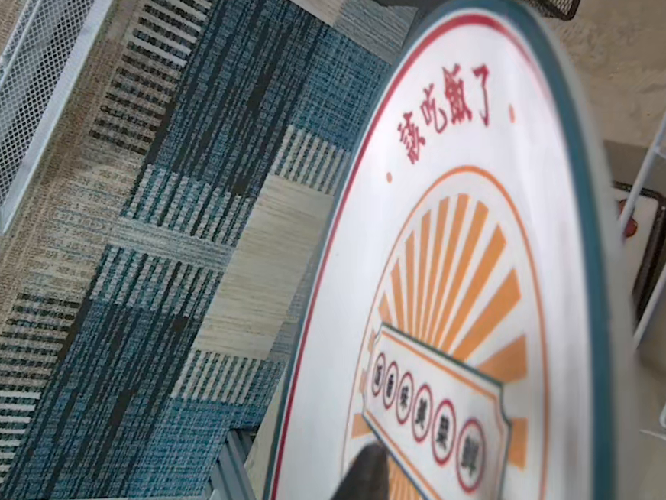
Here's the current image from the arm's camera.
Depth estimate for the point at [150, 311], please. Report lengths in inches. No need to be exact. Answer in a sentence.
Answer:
The camera's distance to the point at [150, 311] comes out to 31 inches.
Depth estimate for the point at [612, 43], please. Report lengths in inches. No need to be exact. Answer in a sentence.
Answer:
The camera's distance to the point at [612, 43] comes out to 16 inches.
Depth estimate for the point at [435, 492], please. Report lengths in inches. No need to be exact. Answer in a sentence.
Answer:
The camera's distance to the point at [435, 492] comes out to 4 inches.
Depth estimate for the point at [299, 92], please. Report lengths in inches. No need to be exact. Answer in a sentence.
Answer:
The camera's distance to the point at [299, 92] comes out to 30 inches.
